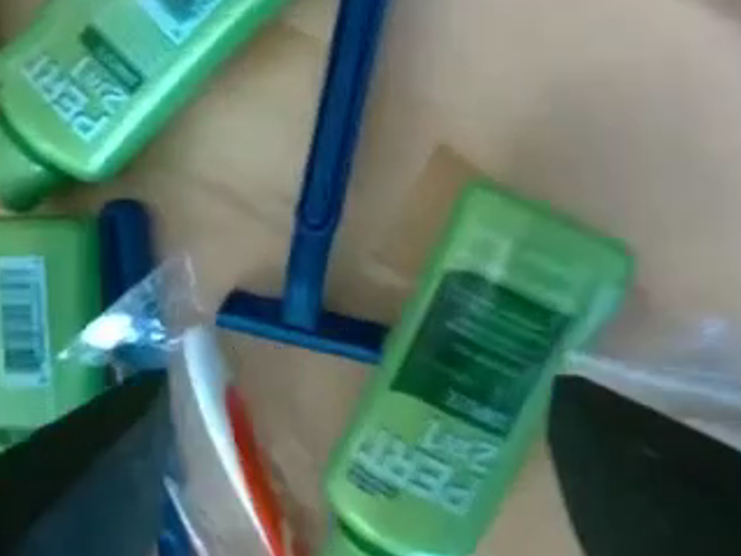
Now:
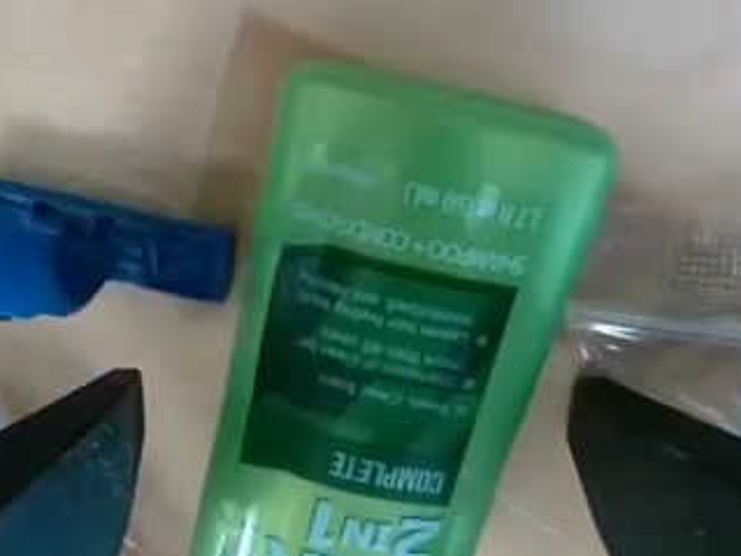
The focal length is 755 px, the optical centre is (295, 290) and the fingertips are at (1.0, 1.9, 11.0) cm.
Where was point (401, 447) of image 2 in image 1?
[489, 394]
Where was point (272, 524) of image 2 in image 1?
[400, 429]
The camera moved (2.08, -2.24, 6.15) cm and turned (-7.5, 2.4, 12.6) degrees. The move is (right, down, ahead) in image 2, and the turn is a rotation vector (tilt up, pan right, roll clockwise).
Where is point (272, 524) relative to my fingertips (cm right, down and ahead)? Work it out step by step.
In image 1: (400, 429)
Lens distortion: small
With the camera's turn undone = (400, 429) rotated by (7.5, -2.4, -12.6) degrees = (383, 307)
Parallax in y = 307 − 524 = -217 px
Pixels from centre = 307 − 290 = 17 px
Depth = (focal length × move down − pixels from centre × move ahead) / parallax = (755 × (-2.24) − 17 × 6.15) / (-217) = (-1691.2 − 104.55) / (-217) = -1795.75 / (-217) = 8.3 cm
Right of the camera = (x − centre x) × depth / focal length = (272 − 295) × 8.3 / 755 = -0.3 cm
Down from the camera = (y − centre y) × depth / focal length = (524 − 290) × 8.3 / 755 = 2.6 cm
From the fingertips = (right, down, depth) − fingertips = (-0.3, 2.6, 8.3) − (1.0, 1.9, 11.0) = (-1.3, 0.7, -2.7) cm
Would the fingertips close on that exact spot? maybe
